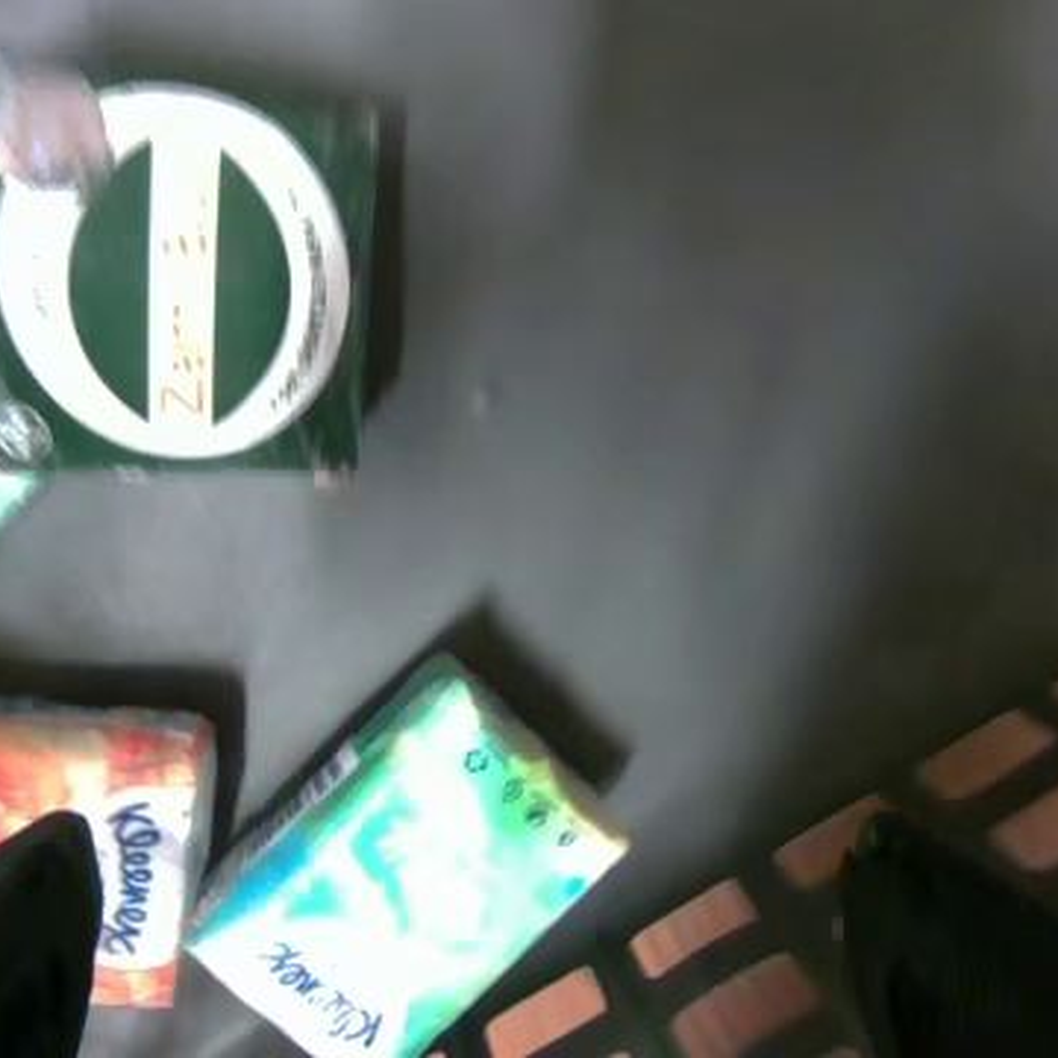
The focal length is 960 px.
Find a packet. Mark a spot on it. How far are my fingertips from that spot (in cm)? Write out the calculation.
Where the fingertips would meet: pixel (453, 868), depth ~ 9.5 cm
Packet: pixel (386, 894), depth ~ 18.4 cm
Ahead = object depth - fingertip depth = 18.4 - 9.5 = 8.9 cm
Right of the fingertips ~ -1.4 cm
Down from the fingertips ~ 3.7 cm
Straight-line distance = sqrt(ahead**2 + right**2 + down**2) = sqrt(8.9**2 + (-1.4)**2 + 3.7**2) = 9.7 cm
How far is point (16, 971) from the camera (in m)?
0.083
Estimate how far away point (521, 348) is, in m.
0.196
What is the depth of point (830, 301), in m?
0.203
